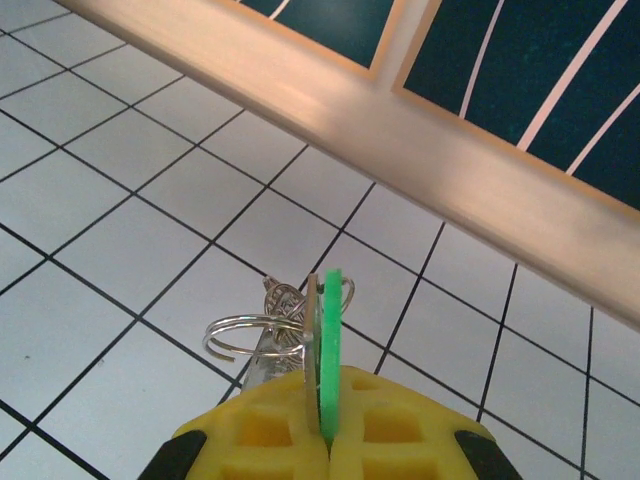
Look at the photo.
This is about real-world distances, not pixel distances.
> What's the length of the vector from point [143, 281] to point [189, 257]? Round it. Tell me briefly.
Measured in 3D, the distance from point [143, 281] to point [189, 257] is 5cm.
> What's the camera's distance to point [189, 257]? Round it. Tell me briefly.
The range from the camera to point [189, 257] is 38cm.
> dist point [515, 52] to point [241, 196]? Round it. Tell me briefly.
From point [515, 52] to point [241, 196] it is 31cm.
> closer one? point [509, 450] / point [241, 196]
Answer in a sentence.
Of point [509, 450] and point [241, 196], nearest the camera position is point [509, 450].
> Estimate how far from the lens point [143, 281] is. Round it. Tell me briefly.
The scene depth at point [143, 281] is 35cm.
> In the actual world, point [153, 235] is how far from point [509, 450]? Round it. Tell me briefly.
The distance from point [153, 235] to point [509, 450] is 38cm.
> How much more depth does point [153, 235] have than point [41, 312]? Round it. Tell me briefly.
Measured from the camera, point [153, 235] sits behind point [41, 312] by 7cm.
